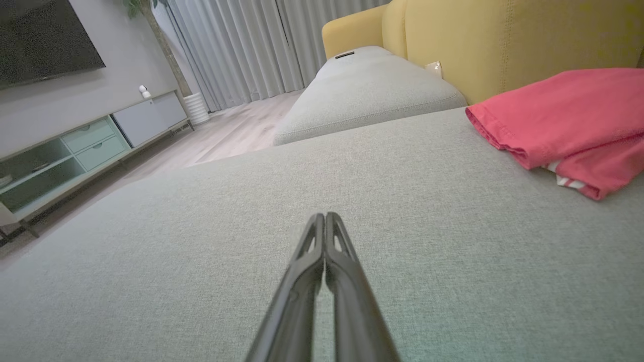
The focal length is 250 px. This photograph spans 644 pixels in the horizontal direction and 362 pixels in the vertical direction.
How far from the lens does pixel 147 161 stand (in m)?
2.323

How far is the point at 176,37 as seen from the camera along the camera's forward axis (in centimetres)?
348.6

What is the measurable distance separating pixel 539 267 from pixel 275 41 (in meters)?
4.030

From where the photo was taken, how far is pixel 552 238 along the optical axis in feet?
0.565

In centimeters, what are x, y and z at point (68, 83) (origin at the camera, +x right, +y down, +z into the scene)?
(-217.0, -101.0, 200.5)

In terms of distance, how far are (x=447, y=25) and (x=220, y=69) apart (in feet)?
12.503

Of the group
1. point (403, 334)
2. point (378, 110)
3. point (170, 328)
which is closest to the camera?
point (403, 334)

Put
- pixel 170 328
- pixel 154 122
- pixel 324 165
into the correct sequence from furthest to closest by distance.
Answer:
pixel 154 122
pixel 324 165
pixel 170 328

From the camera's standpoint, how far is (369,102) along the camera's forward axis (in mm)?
690

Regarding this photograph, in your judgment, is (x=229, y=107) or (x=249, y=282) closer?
(x=249, y=282)

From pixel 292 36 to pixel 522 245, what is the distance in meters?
3.965

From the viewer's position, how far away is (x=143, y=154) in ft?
8.824

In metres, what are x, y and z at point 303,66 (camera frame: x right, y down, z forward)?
(-0.268, -1.953, 3.561)

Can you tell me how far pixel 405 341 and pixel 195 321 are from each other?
162 mm

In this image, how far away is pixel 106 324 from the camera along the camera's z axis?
0.222 metres

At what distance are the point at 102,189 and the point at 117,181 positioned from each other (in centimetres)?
12.4

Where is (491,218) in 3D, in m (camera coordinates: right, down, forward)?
(0.137, 0.014, 0.198)

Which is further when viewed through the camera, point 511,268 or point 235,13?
point 235,13

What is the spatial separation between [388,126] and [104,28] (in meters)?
3.442

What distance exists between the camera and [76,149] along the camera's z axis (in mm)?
1745

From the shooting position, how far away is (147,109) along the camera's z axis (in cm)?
239.7

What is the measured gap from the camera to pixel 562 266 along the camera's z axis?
6.13 inches

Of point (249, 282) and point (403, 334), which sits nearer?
point (403, 334)
